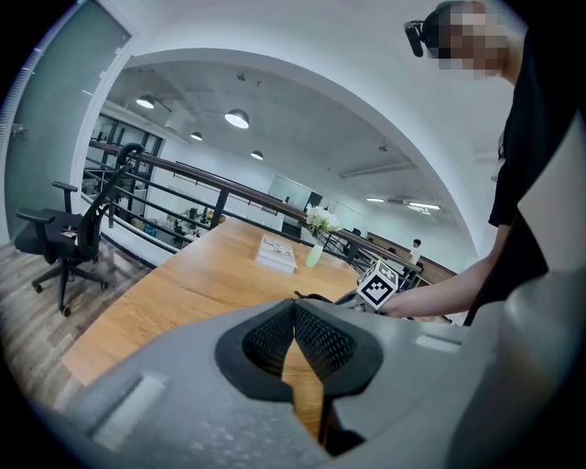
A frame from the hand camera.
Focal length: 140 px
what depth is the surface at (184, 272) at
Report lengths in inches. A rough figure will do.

12 in

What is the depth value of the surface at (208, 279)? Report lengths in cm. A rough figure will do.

33 cm

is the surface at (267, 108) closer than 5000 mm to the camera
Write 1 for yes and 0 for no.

1

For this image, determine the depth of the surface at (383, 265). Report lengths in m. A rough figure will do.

0.30 m

